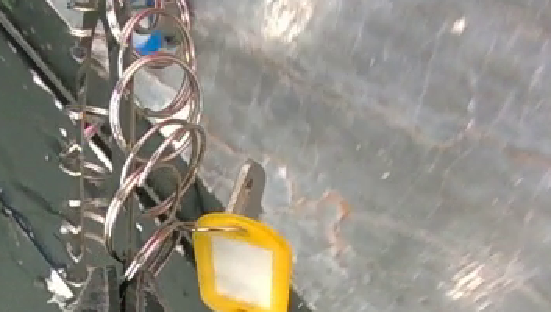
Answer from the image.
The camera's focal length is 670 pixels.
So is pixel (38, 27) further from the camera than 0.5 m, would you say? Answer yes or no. No.
